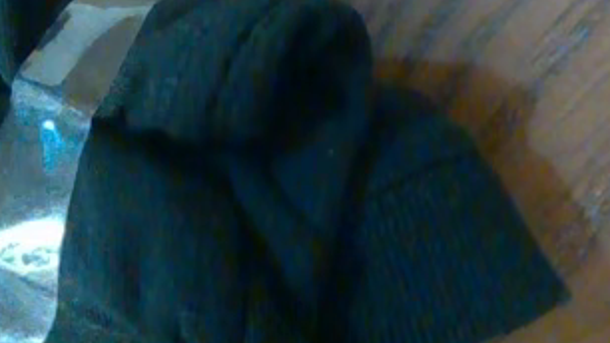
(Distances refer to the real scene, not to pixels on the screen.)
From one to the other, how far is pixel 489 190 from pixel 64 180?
0.183ft

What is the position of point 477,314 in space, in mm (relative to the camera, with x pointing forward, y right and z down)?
(80, 21, 17)

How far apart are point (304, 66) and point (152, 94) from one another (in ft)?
0.065

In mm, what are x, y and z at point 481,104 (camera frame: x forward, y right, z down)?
(94, 26, -10)

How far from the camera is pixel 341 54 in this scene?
8.3cm

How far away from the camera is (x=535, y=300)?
8.3 centimetres

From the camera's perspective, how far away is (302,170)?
0.082 m

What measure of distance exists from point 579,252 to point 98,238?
0.214 ft

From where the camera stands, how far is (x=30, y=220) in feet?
0.286

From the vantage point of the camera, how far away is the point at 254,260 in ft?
0.265

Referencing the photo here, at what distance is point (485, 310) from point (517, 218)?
1.3 centimetres

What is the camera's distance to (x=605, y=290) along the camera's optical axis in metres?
0.090

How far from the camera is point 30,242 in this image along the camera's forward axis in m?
0.088

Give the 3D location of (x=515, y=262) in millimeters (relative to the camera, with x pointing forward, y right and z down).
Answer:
(82, 27, 11)

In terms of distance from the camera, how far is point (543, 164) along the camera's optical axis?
3.59 inches

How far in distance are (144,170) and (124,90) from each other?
1.1cm

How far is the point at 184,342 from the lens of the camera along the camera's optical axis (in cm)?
7.9
